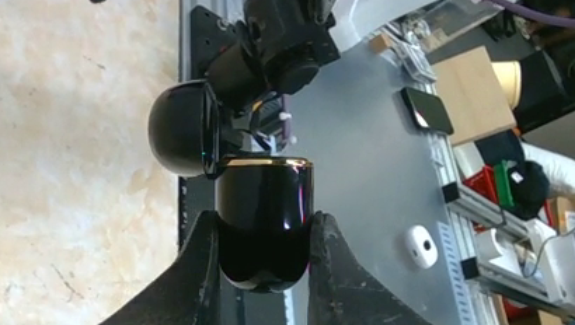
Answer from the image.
Next, the distance between the point at 341,202 and the point at 565,161. In feet, please. Reply in plain English. Around 10.0 feet, point to point.
Looking at this photo, what's the depth of the point at 476,119? In feet, please. Reply in plain English. Roughly 8.9 feet from the viewpoint.
Is the point at 565,161 or the point at 459,73 the nearer one? Reply in plain English. The point at 459,73 is closer to the camera.
